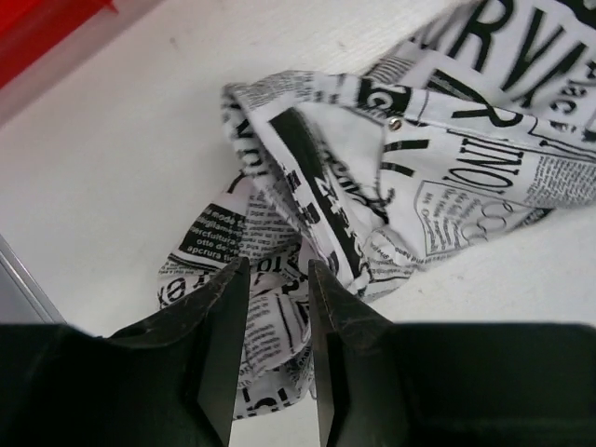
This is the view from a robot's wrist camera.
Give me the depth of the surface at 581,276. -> 30.2 centimeters
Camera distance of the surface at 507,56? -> 23.6 centimeters
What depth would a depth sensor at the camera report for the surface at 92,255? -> 31.7 centimeters
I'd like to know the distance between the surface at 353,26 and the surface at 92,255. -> 28.3 centimeters
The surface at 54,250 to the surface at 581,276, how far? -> 45.1 centimeters
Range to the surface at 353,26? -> 26.6 centimeters
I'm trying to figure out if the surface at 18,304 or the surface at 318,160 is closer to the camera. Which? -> the surface at 318,160
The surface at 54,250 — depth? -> 31.7 centimeters
